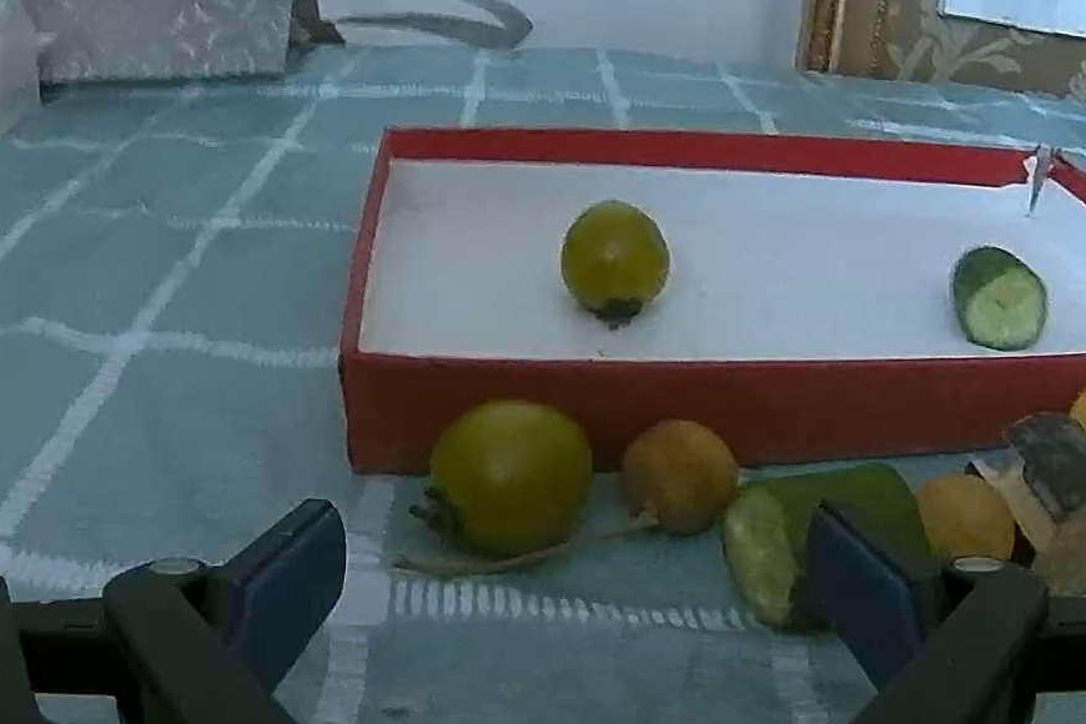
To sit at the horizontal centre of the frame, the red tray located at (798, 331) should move left.
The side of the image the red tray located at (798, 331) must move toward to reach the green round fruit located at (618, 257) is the left.
